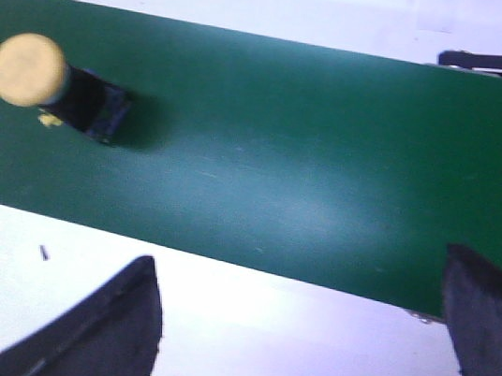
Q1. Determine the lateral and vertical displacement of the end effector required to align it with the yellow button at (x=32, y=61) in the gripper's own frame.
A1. Move the gripper 0.131 meters left and 0.037 meters up.

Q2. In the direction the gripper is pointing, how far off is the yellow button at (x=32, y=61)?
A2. Something like 0.127 meters.

